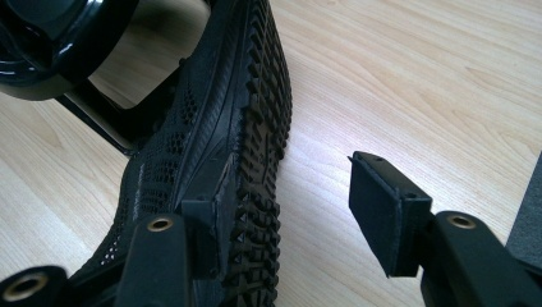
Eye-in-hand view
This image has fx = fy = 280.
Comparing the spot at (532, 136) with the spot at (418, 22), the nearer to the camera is the spot at (532, 136).
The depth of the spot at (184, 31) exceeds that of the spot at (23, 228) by 8.6 cm.
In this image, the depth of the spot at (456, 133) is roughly 23.2 cm.
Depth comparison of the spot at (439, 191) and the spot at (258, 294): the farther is the spot at (439, 191).
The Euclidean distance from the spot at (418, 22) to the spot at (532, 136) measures 15.0 cm.
